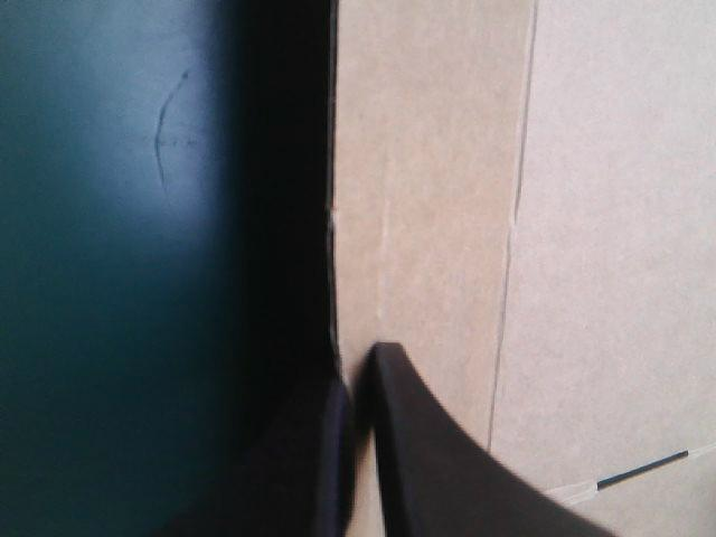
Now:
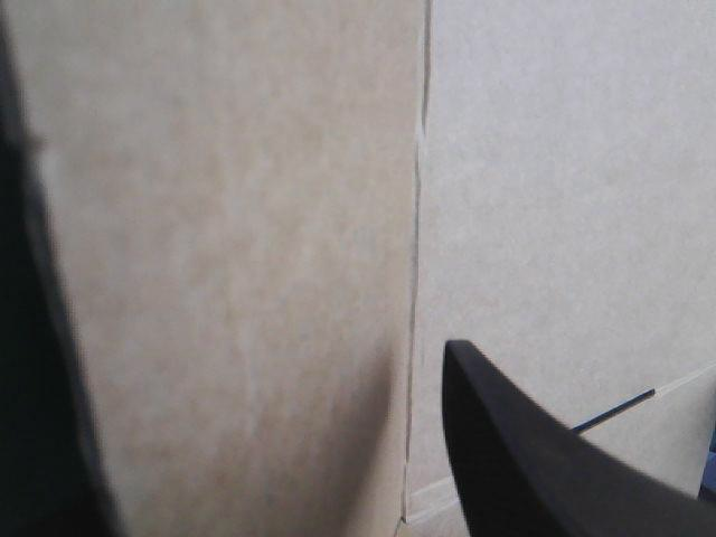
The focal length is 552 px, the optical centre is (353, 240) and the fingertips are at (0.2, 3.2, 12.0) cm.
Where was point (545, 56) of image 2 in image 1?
[602, 174]
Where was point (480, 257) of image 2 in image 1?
[550, 318]
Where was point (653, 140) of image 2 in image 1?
[684, 238]
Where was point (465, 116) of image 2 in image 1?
[545, 212]
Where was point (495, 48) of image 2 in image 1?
[567, 167]
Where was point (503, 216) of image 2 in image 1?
[569, 287]
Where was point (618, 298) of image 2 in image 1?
[656, 364]
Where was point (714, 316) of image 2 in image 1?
out of view
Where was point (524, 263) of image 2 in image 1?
[583, 326]
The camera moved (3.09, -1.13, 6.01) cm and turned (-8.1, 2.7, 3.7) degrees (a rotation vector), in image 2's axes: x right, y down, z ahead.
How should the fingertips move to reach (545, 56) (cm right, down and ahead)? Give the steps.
Match in image 1: (602, 174)
Lens distortion: small
Without the rotation = (602, 174) rotated by (8.1, -2.7, -3.7) degrees = (571, 80)
Disparity in x = 571 - 545 = 26 px
Pixels from centre = 571 - 353 = 218 px
Depth = (focal length * move right - pixels from centre * move ahead) / disparity = (552 * 3.09 - 218 * 6.01) / 26 = (1705.68 - 1310.18) / 26 = 395.5 / 26 = 15.2 cm
Right of the camera = (x - centre x) * depth / focal length = (545 - 353) * 15.2 / 552 = 5.3 cm
Down from the camera = (y - centre y) * depth / focal length = (56 - 240) * 15.2 / 552 = -5.1 cm
Offset = (right, down, depth) - fingertips = (5.3, -5.1, 15.2) - (0.2, 3.2, 12.0) = (5.1, -8.3, 3.2) cm
Between the fingers? no
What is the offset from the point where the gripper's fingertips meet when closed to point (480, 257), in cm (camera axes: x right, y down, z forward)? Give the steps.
Match in image 1: (550, 318)
Lens distortion: small
Without the rotation = (550, 318) rotated by (8.1, -2.7, -3.7) degrees = (522, 227)
Disparity in x = 522 - 480 = 42 px
Pixels from centre = 522 - 353 = 169 px
Depth = (focal length * move right - pixels from centre * move ahead) / disparity = (552 * 3.09 - 169 * 6.01) / 42 = (1705.68 - 1015.69) / 42 = 689.99 / 42 = 16.4 cm
Right of the camera = (x - centre x) * depth / focal length = (480 - 353) * 16.4 / 552 = 3.8 cm
Down from the camera = (y - centre y) * depth / focal length = (257 - 240) * 16.4 / 552 = 0.5 cm
Offset = (right, down, depth) - fingertips = (3.8, 0.5, 16.4) - (0.2, 3.2, 12.0) = (3.6, -2.7, 4.4) cm
Between the fingers? no
